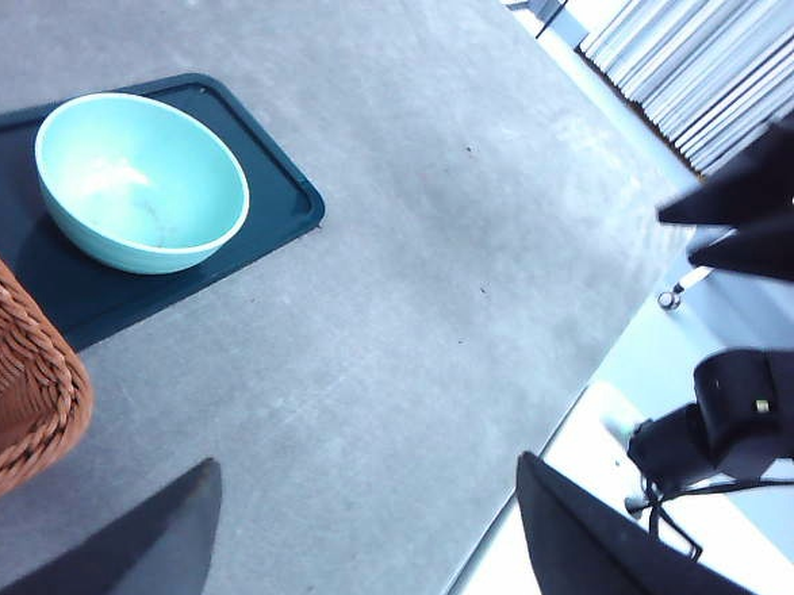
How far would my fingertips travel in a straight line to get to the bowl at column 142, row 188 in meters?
0.363 meters, roughly.
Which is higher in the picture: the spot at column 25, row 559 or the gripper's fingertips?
The gripper's fingertips are higher in the picture.
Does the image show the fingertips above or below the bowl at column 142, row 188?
The fingertips appear below the bowl at column 142, row 188 in the image.
